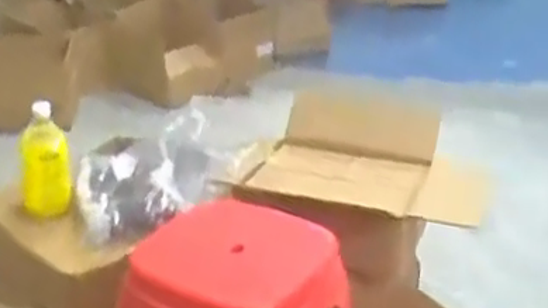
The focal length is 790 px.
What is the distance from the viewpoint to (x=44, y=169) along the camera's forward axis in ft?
4.343

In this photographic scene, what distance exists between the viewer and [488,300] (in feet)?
6.045

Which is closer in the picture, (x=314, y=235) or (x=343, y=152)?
(x=314, y=235)

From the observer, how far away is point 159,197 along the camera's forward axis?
133.0 cm

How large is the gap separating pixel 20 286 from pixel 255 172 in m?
0.431

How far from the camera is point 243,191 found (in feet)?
4.366

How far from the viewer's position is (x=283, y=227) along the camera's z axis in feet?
4.178

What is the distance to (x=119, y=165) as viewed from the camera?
1.448 meters

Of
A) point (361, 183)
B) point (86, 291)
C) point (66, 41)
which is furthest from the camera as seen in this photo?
point (66, 41)

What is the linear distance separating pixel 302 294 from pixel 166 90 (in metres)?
1.416

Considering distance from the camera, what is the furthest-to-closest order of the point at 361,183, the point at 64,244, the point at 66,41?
the point at 66,41 → the point at 361,183 → the point at 64,244

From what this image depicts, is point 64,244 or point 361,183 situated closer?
point 64,244

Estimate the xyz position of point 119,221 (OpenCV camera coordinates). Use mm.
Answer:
(-259, 113, 1348)

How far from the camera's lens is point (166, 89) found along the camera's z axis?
2556mm

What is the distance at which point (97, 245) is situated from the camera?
4.351 feet

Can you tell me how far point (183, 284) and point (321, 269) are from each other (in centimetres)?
22.2

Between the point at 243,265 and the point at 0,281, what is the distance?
0.415m

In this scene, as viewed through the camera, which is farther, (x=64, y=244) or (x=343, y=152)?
(x=343, y=152)

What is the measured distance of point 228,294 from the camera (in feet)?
4.253

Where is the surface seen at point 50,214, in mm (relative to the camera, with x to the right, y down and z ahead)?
(-371, 100, 1341)

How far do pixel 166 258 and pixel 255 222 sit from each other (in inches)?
5.97

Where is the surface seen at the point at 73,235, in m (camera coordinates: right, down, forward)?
(-0.330, 0.134, 1.335)

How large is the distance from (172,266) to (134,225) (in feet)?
0.369
